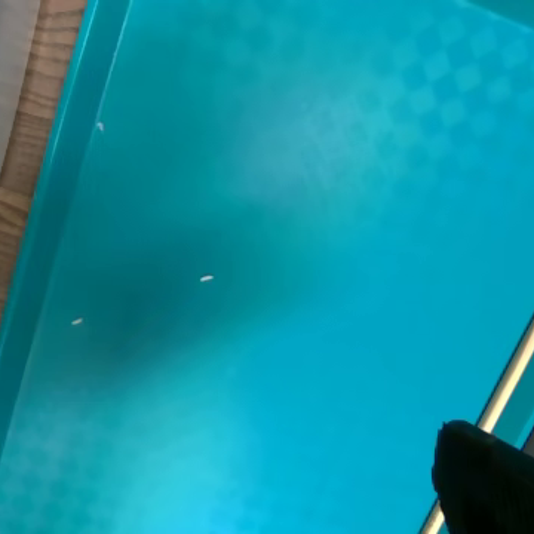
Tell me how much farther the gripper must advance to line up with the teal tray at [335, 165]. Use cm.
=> 17.9 cm.
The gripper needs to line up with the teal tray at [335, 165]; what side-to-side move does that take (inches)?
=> 2.7 in to the right.
